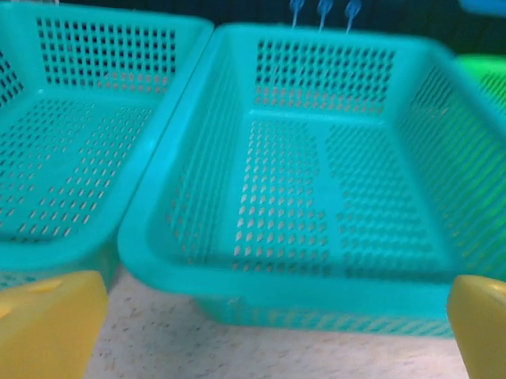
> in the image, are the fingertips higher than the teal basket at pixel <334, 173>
no
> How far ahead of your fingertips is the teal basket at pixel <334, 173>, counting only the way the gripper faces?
roughly 259 mm
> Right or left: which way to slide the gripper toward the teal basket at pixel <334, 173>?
right
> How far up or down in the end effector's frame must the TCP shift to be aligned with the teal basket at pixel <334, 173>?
104 mm down
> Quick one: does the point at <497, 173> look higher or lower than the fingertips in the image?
higher
